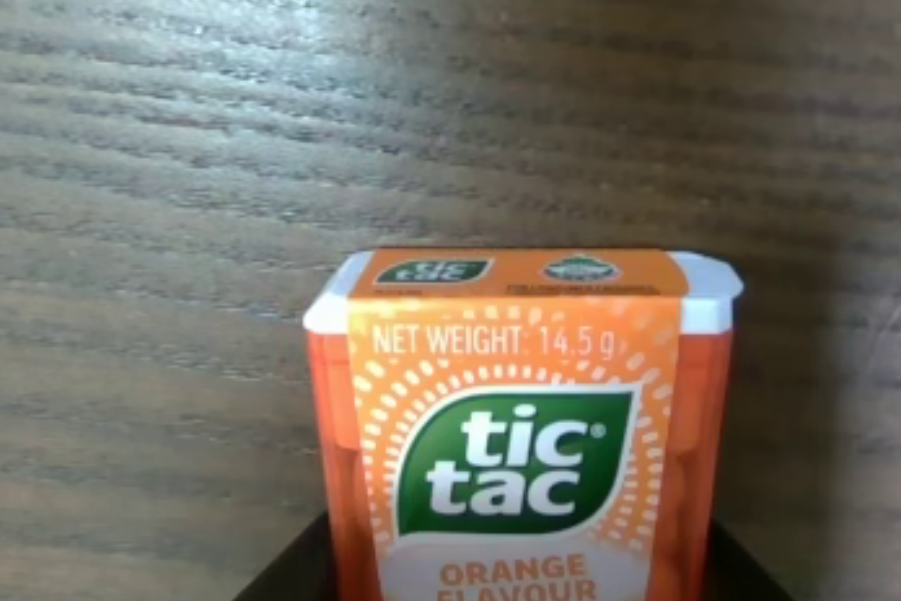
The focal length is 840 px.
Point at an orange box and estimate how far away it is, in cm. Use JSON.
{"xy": [524, 363], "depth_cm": 6.7}
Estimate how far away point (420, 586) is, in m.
0.072
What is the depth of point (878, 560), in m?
0.099
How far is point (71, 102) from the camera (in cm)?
8.4
